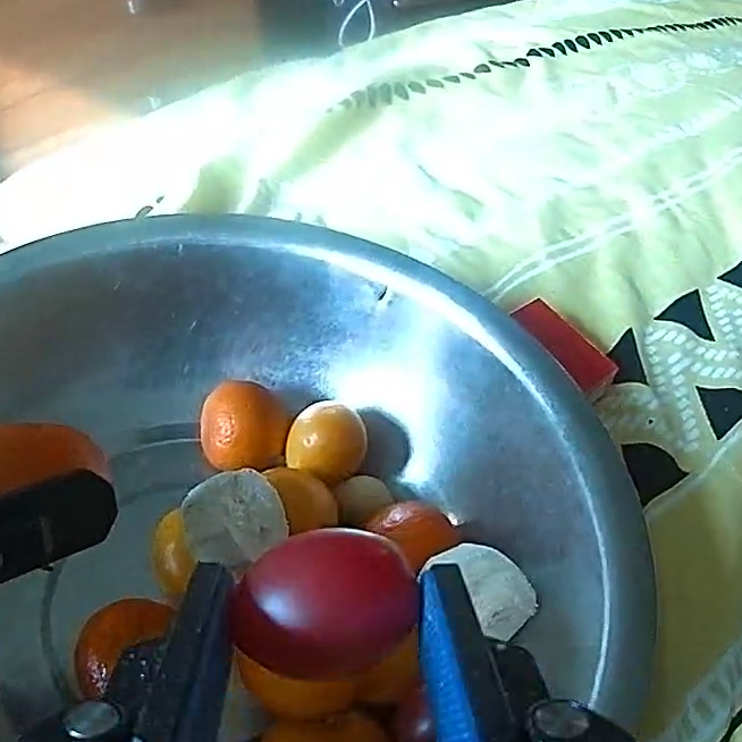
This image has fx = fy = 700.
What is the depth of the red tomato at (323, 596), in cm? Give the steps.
Actual size ≈ 2.5 cm
Endpoints: (323, 530), (323, 680)
Size in pixels = 680 - 530 = 150 px
Depth = focal length * actual size / size in pixels = 700 * 2.5 / 150 = 11.7 cm
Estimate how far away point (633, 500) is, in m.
0.205
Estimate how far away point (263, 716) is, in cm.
22.8
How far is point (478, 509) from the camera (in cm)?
25.2
